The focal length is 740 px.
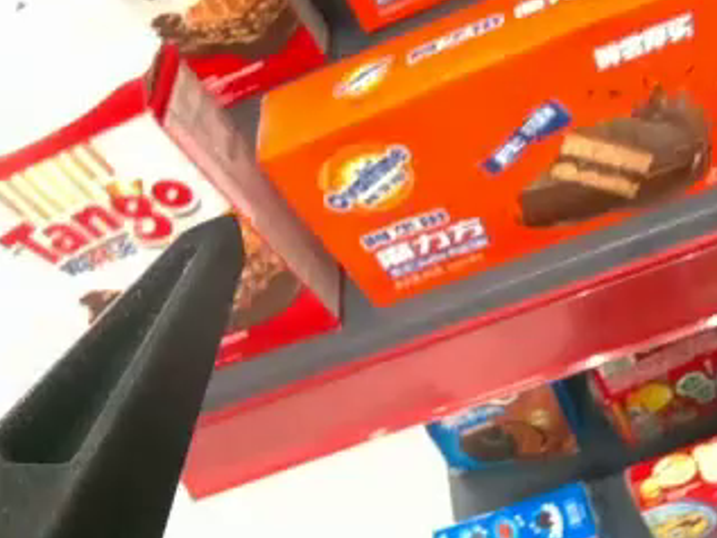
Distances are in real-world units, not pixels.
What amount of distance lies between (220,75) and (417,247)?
0.28m

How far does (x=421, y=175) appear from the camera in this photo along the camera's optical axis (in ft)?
1.01

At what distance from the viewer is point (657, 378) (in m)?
0.64

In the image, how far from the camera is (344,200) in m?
0.32

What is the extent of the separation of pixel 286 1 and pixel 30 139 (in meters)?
0.26

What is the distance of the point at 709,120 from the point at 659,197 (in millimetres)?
44

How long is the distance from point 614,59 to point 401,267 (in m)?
0.14

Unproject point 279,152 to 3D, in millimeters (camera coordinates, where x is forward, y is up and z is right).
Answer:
(300, 46, -30)

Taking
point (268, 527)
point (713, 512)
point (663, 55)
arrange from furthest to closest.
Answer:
point (268, 527), point (713, 512), point (663, 55)

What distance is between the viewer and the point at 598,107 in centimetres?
28.3

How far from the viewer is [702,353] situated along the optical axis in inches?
24.39

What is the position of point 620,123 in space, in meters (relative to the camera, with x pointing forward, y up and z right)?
(0.288, 0.060, 0.106)

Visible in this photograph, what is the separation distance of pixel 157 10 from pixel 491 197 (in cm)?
30.6

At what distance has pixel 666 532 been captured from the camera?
591mm

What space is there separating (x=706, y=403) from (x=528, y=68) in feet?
1.66

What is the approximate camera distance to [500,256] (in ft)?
1.14

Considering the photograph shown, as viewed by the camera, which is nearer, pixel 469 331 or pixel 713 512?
pixel 469 331

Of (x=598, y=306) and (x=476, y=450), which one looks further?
(x=476, y=450)

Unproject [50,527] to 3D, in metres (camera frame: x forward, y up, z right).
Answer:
(0.076, -0.025, -0.030)

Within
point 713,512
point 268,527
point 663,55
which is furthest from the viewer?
point 268,527

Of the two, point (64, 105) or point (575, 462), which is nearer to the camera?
point (64, 105)

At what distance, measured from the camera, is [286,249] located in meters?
0.34

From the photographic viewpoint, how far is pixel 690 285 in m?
0.32
